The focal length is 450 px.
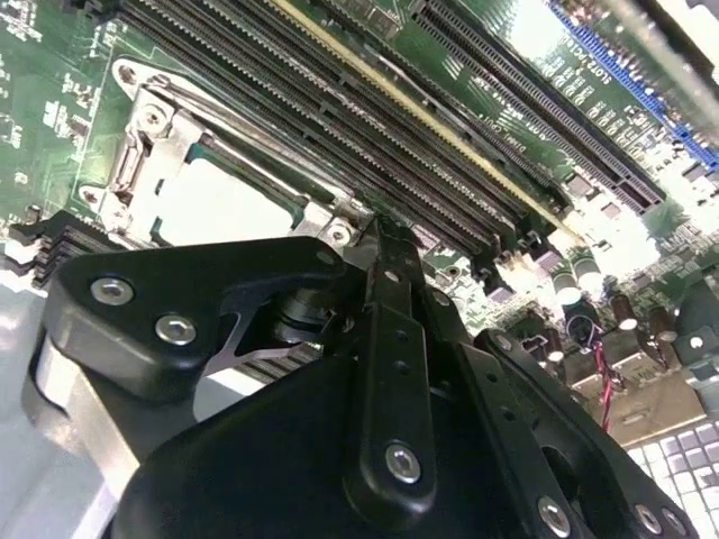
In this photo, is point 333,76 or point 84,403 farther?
point 333,76

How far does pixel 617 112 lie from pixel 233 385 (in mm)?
199

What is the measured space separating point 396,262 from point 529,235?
0.138ft

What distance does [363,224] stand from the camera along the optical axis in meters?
0.156

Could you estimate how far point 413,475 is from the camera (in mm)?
62

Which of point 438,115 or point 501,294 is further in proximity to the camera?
point 501,294

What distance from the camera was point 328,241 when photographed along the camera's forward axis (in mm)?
156

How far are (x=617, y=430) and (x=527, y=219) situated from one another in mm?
94

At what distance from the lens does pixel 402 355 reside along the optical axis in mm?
85

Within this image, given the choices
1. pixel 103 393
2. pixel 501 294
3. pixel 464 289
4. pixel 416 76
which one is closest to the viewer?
pixel 103 393

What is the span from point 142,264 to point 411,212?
0.094 m

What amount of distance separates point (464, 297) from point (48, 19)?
6.37 inches

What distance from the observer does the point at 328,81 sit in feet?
0.409

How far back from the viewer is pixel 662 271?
153 millimetres

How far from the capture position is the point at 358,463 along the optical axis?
0.060m

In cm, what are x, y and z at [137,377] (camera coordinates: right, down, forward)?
(-3.3, 1.6, 6.6)

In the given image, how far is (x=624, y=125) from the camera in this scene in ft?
0.403

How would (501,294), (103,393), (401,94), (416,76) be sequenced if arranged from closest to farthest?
(103,393) < (401,94) < (416,76) < (501,294)

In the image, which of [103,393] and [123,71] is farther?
[123,71]

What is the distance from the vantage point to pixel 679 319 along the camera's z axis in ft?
0.533

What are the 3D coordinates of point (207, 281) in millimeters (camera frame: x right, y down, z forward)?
(-28, 3, 83)

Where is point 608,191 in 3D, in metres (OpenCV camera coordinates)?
(0.077, -0.023, 0.135)

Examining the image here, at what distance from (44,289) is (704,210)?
0.258 meters
